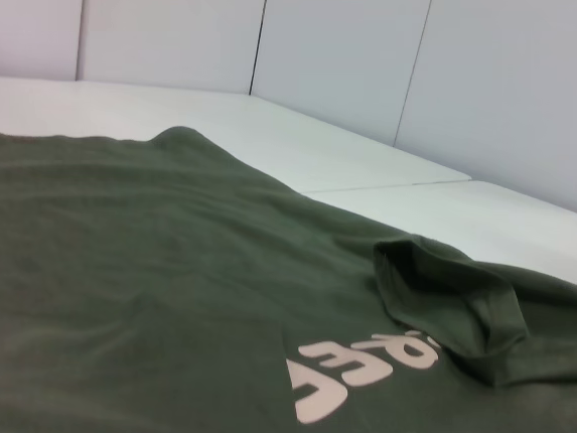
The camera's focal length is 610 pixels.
Input: depth from camera for the shirt at (179, 270)
A: 701 millimeters
B: 445 millimeters
C: 283 millimeters
D: 1104 millimeters
Output: B
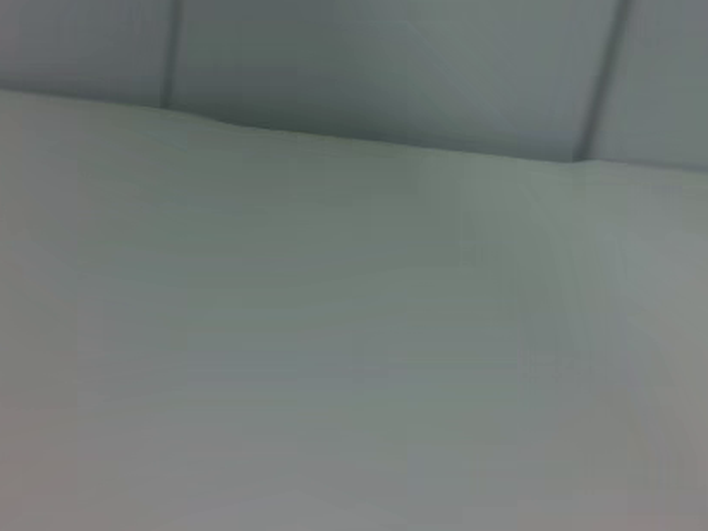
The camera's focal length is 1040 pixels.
Input: depth from camera for the point at (57, 107)
A: 1299 millimeters
B: 339 millimeters
C: 830 millimeters
D: 531 millimeters
Output: C
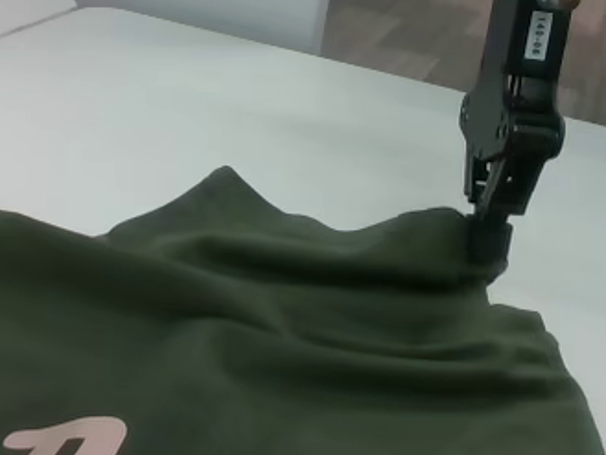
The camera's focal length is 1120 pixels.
Input: depth from camera for the point at (356, 104)
A: 1591 millimeters
B: 815 millimeters
Output: B
